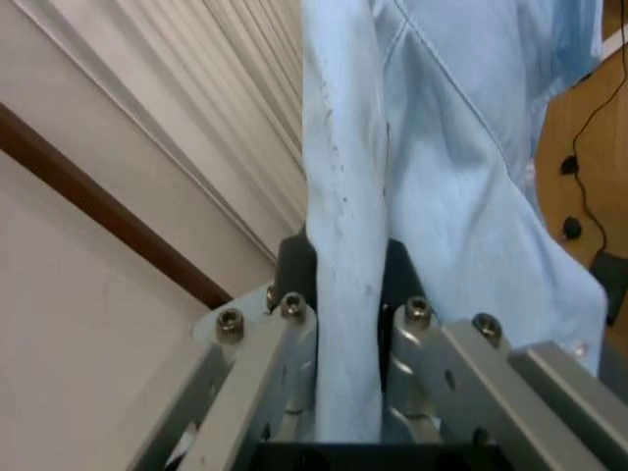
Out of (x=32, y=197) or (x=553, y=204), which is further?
(x=553, y=204)

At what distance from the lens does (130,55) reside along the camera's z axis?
89.8 cm

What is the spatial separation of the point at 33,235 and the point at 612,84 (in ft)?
5.887

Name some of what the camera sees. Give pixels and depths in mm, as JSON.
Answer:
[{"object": "brown wooden strip", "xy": [99, 206], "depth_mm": 607}]

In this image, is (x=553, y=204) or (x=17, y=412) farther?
(x=553, y=204)

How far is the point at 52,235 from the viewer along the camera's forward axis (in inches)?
23.04

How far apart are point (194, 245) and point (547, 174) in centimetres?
128.2

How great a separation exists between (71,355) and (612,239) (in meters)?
1.432

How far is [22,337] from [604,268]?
4.612 feet

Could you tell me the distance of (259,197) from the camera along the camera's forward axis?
4.153 ft

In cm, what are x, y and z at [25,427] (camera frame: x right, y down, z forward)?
(-39.1, 19.5, 42.9)

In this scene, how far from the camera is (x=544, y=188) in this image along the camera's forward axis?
117.0 cm

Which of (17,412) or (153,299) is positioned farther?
(153,299)

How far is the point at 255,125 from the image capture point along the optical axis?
1.113 m

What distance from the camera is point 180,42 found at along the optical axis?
0.938m

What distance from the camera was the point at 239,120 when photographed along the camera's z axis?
3.582 feet

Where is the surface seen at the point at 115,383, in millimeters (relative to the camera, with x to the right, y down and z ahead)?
(-352, 197, 562)

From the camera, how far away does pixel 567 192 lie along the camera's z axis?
1.122 meters
